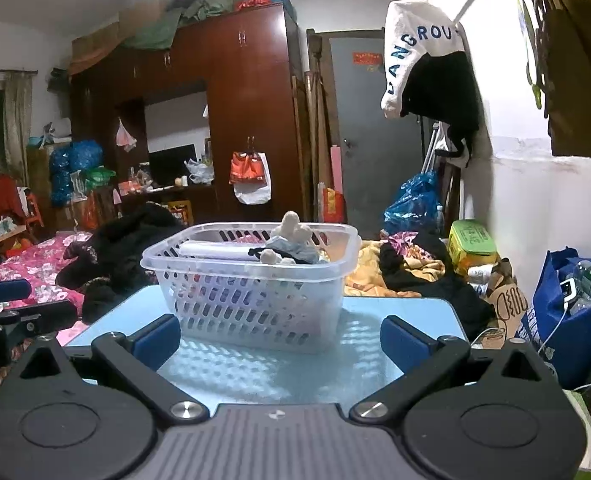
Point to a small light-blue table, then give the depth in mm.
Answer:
(268, 372), 360 mm

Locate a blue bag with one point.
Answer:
(567, 319)

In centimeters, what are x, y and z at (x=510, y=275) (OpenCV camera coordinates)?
(79.1, 12.8, 95.5)

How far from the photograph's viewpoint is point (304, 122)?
2.685 m

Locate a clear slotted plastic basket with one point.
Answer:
[251,299]

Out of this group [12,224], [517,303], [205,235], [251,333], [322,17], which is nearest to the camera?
[251,333]

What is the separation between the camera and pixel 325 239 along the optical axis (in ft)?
1.667

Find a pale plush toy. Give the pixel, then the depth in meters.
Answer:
[295, 230], 0.392 meters

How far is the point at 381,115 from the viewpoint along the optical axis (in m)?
2.628

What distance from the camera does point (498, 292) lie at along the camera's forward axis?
0.962 meters

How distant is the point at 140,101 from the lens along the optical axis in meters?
2.954

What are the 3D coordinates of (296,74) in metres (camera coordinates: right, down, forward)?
(0.026, -1.481, 2.542)

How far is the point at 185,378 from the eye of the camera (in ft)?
1.137

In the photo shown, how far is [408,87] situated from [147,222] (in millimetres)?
1435

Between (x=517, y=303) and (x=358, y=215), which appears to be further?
(x=358, y=215)

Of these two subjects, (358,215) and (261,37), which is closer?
(261,37)

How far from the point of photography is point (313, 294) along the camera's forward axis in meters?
0.355

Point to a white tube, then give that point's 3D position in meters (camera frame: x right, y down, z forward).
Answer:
(217, 250), at (-0.111, 0.014, 0.439)

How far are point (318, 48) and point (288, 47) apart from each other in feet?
1.747

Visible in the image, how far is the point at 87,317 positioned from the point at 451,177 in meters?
1.893

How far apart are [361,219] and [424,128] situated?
1058 millimetres

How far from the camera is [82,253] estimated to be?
1.316 metres
